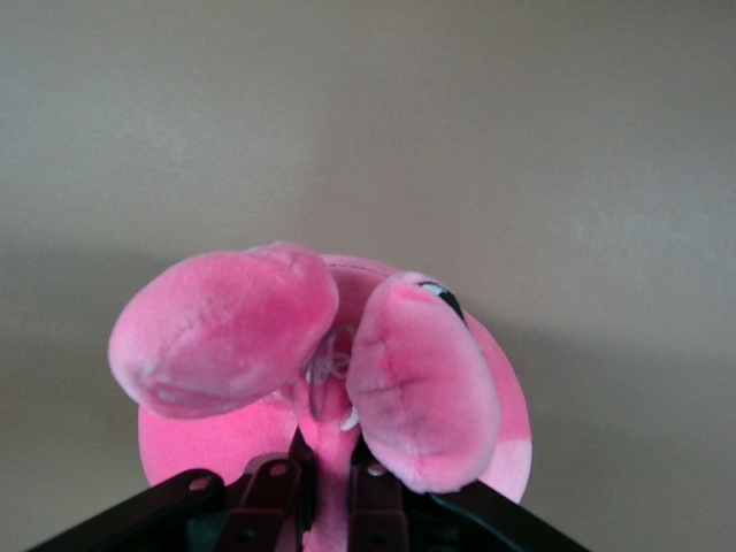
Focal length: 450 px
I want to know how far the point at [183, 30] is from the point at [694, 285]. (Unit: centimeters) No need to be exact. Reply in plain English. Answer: The point at [183, 30] and the point at [694, 285] sit about 34 centimeters from each other.
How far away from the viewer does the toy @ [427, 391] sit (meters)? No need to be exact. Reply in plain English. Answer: Relative to the camera, the toy @ [427, 391] sits at a depth of 0.11 meters.
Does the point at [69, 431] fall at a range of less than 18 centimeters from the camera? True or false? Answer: false
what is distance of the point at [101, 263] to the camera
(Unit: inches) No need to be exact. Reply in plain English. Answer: Measured from the camera, the point at [101, 263] is 11 inches away.
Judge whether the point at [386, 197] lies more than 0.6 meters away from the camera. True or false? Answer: false
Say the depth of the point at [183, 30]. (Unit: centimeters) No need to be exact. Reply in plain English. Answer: Along the camera's viewing axis, the point at [183, 30] is 26 centimeters out.
